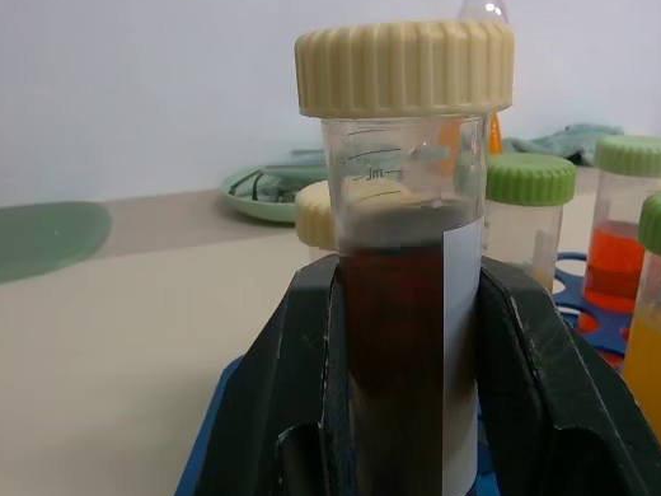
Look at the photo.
Q1. Could you estimate how far point (606, 398) is from the camera?
A1. Somewhere near 5.9 cm.

Q2. i need the depth for point (413, 252)
A2. Estimated at 7.7 cm.

Q3. what is distance of point (490, 316) to the camera
A3. Around 7.9 cm.

Q4. Estimate how far from the lens point (412, 291) is.
A4. The depth is 7.9 cm.

Q5. How far away does point (470, 382) sit from the point where this was shot?
A5. It's roughly 8.7 cm from the lens.

Q6. How far is point (412, 291) located from point (470, 382)?
A6. Around 2.2 cm.

Q7. distance camera point (604, 363)
A7. 6.4 cm or so.

Q8. camera to point (258, 372) distance pls
A8. 6.6 cm.

